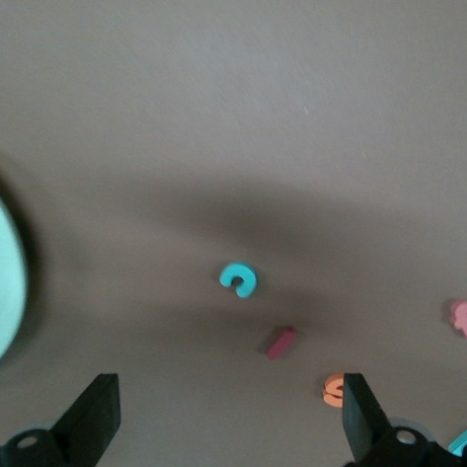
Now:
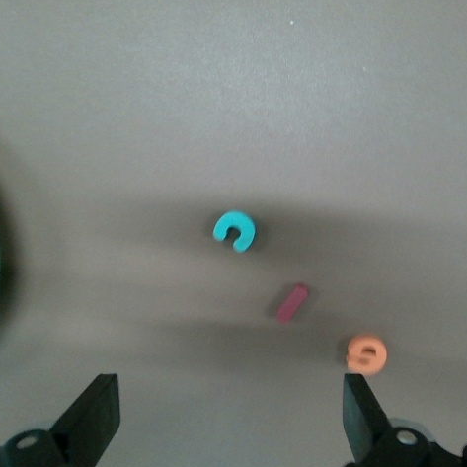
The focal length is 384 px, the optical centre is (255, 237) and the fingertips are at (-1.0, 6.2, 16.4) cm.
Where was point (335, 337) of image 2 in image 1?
[314, 374]
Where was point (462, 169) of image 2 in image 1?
[437, 245]
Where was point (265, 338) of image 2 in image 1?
[255, 370]
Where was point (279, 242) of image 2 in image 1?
[276, 291]
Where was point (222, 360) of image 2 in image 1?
[216, 385]
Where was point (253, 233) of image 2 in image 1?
[254, 284]
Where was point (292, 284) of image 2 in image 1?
[283, 327]
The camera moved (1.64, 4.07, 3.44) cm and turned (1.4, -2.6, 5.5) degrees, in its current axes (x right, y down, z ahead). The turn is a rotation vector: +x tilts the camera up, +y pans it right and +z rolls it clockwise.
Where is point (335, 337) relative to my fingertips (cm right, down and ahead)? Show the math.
In image 1: (314, 374)
Lens distortion: small
Corrected for the turn = (314, 374) rotated by (-1.4, 2.6, -5.5) degrees = (346, 379)
Parallax in y = 379 - 337 = 42 px
Pixels from centre = 379 - 237 = 142 px
Depth = (focal length * move down - pixels from centre * move ahead) / parallax = (384 * 4.07 - 142 * 3.44) / 42 = (1562.88 - 488.48) / 42 = 1074.4 / 42 = 25.6 cm
Right of the camera = (x - centre x) * depth / focal length = (335 - 255) * 25.6 / 384 = 5.3 cm
Down from the camera = (y - centre y) * depth / focal length = (337 - 237) * 25.6 / 384 = 6.7 cm
From the fingertips = (right, down, depth) - fingertips = (5.3, 6.7, 25.6) - (-1.0, 6.2, 16.4) = (6.3, 0.5, 9.2) cm
Between the fingers? no
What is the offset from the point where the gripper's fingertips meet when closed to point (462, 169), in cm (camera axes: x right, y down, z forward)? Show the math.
In image 1: (437, 245)
Lens distortion: small
Corrected for the turn = (437, 245) rotated by (-1.4, 2.6, -5.5) degrees = (459, 236)
Parallax in y = 236 - 169 = 67 px
Pixels from centre = 236 - 237 = -1 px
Depth = (focal length * move down - pixels from centre * move ahead) / parallax = (384 * 4.07 - (-1) * 3.44) / 67 = (1562.88 - (-3.44)) / 67 = 1566.32 / 67 = 23.4 cm
Right of the camera ≈ 12.8 cm
Down from the camera ≈ -4.2 cm
From the fingertips = (right, down, depth) - fingertips = (12.8, -4.2, 23.4) - (-1.0, 6.2, 16.4) = (13.8, -10.4, 7.0) cm
Between the fingers? no
